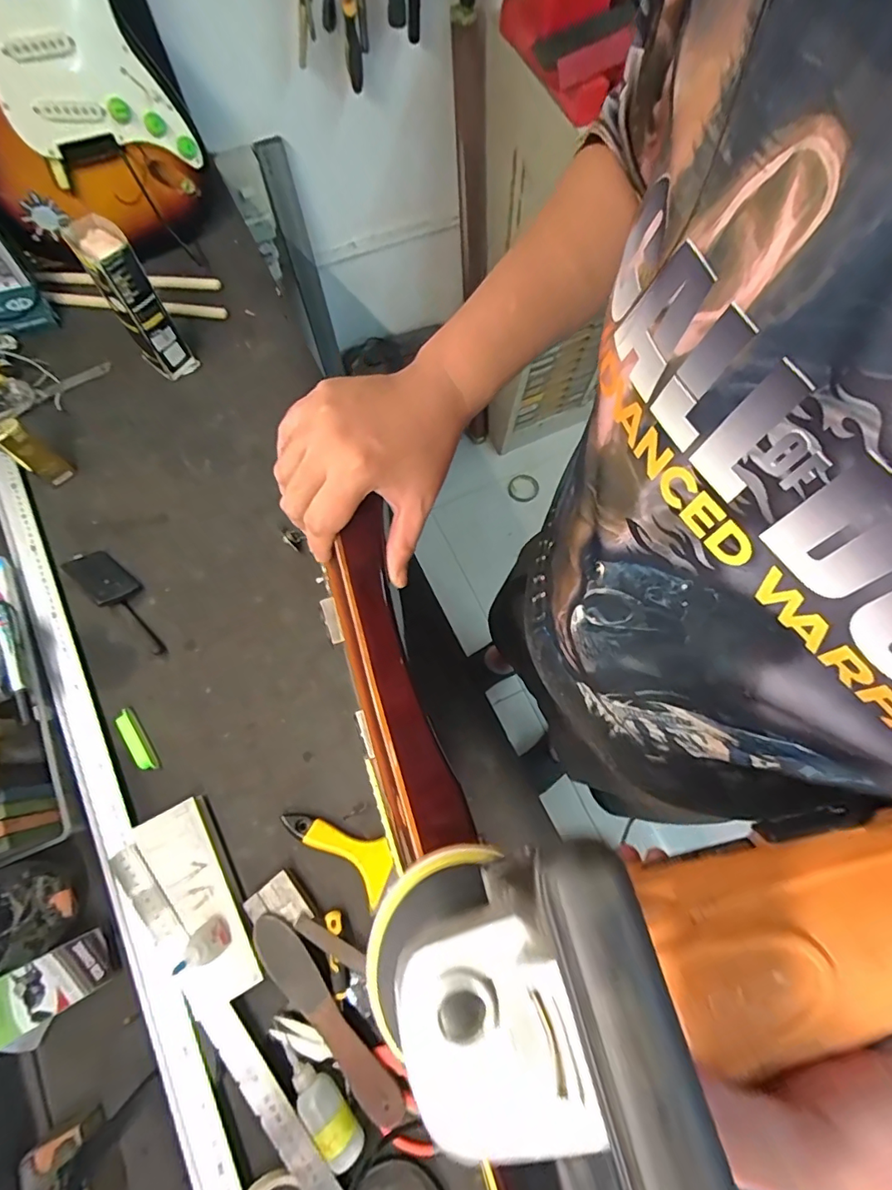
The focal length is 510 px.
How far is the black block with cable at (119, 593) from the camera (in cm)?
63.8
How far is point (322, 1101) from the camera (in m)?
0.481
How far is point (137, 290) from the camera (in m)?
0.648
